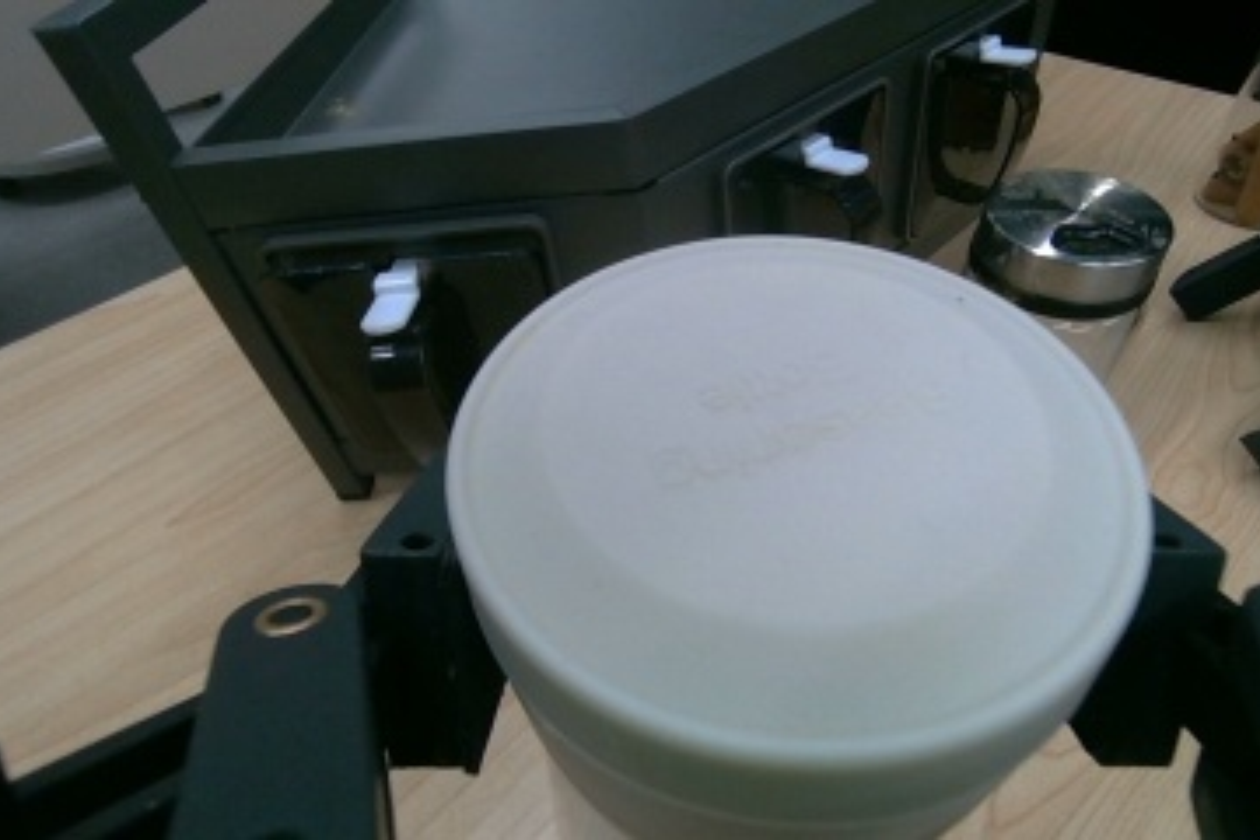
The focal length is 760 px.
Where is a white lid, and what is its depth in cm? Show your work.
Position in the image: (799, 488)
Opposite edges: (475, 591), (1129, 437)
Span in the image = √((1129 − 475)² + (591 − 437)²) = 672 px
Physical span ≈ 6.2 cm
Distance from the camera = focal length × physical span ÷ span in the image = 760 × 6.2 ÷ 672 = 7.0 cm
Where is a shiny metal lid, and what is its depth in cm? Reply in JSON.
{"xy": [1072, 236], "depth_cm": 26.7}
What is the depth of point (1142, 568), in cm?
6.3
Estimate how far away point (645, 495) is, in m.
0.068
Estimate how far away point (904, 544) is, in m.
0.064
